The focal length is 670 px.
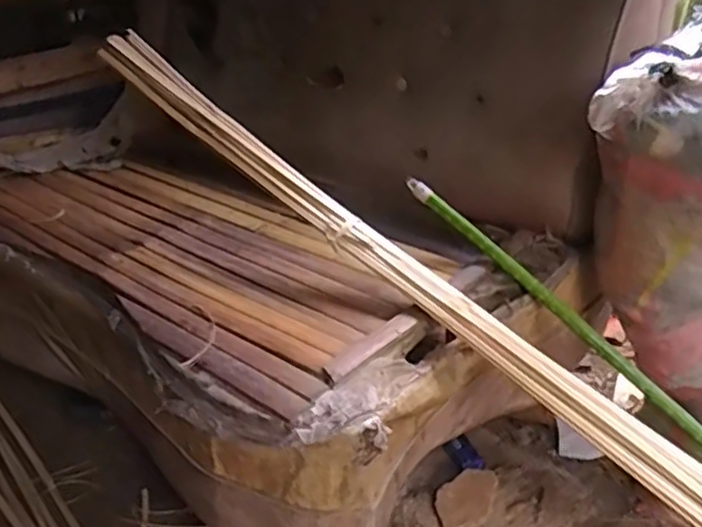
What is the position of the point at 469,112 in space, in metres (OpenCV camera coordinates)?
(0.184, -0.237, 1.062)

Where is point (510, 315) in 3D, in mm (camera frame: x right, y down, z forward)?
(218, 71, 928)

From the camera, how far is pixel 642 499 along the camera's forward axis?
1.04 meters

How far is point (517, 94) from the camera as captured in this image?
3.278 ft

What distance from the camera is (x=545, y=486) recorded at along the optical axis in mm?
1043

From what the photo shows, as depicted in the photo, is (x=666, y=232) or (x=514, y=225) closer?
(x=666, y=232)

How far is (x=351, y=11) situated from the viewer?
1.15m

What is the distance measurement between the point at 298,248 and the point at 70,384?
1.530 feet

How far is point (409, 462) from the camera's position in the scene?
862mm

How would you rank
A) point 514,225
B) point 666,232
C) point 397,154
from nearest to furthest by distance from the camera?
point 666,232
point 514,225
point 397,154

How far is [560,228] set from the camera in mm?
1032

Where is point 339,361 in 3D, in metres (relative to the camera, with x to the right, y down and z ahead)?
(-0.013, 0.108, 0.736)

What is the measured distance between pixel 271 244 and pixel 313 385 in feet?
1.29

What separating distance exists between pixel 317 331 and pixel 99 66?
1024 millimetres

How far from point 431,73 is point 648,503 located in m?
0.74

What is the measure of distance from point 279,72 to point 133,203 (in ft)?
1.20

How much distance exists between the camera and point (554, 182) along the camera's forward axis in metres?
1.01

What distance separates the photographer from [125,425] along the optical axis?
1.12 metres

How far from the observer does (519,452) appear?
1.12m

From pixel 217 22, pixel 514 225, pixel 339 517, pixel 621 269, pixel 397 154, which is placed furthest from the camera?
pixel 217 22

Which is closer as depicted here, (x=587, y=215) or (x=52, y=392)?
(x=587, y=215)

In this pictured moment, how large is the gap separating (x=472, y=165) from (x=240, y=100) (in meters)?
0.51

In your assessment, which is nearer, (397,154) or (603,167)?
(603,167)
